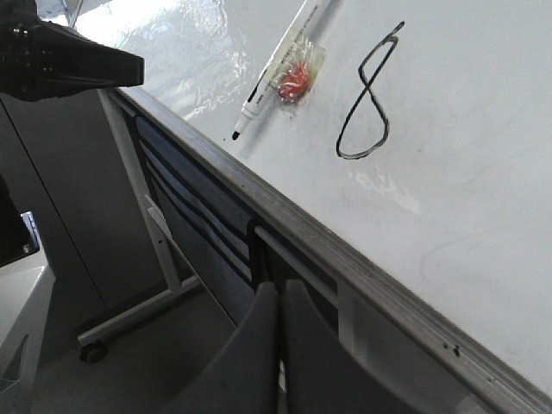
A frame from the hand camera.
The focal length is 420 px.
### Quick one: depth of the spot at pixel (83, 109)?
91.5 centimetres

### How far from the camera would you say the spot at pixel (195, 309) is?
134.9 centimetres

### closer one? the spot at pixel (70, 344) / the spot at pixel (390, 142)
the spot at pixel (390, 142)

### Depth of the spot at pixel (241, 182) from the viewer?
34.3 centimetres

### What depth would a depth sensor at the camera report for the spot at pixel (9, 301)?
41.6 centimetres

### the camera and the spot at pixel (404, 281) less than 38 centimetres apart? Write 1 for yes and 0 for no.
1

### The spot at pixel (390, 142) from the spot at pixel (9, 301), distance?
39.1 centimetres

